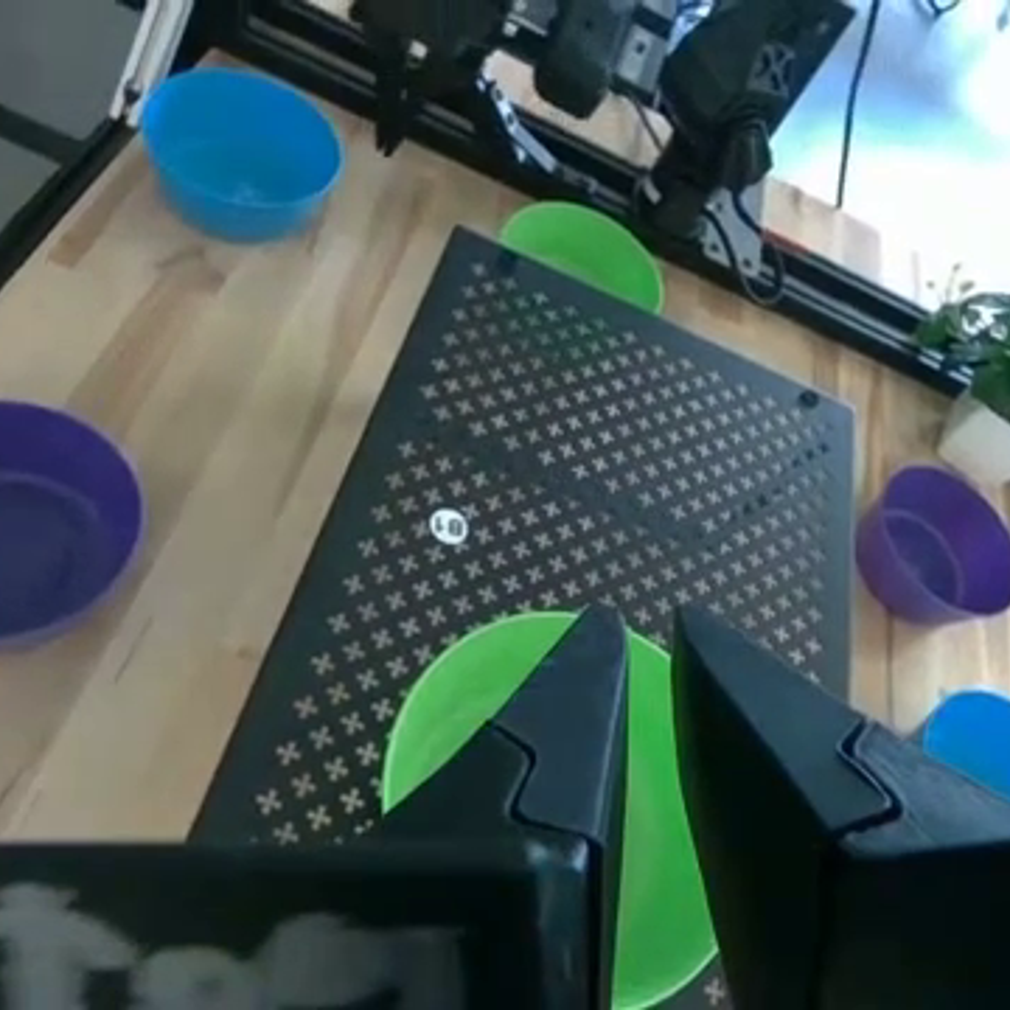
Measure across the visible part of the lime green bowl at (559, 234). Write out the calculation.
Real size ≈ 11.2 cm
Edge pixels: (515, 213), (661, 278)
Apparent size = √((661 - 515)² + (278 - 213)²) = 160 px
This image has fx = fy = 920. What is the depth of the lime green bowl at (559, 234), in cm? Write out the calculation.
Distance from the camera = focal length × real size / apparent size = 920 × 11.2 / 160 = 64.4 cm
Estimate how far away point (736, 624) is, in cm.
38.6
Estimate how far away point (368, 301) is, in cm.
59.4
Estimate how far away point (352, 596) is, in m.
0.325
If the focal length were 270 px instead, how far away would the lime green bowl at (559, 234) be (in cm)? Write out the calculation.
Distance from the camera = focal length × real size / apparent size = 270 × 11.2 / 160 = 18.9 cm
